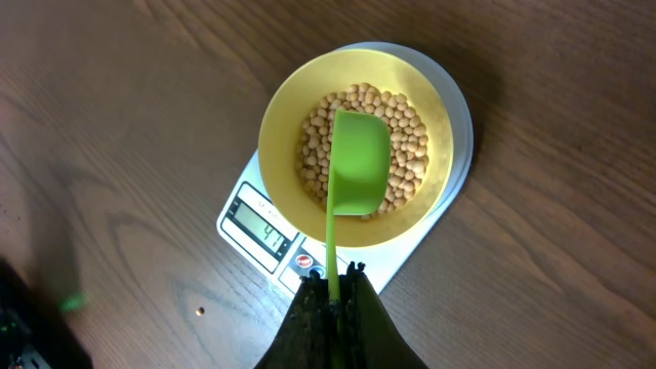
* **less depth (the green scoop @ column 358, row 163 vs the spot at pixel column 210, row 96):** the green scoop @ column 358, row 163
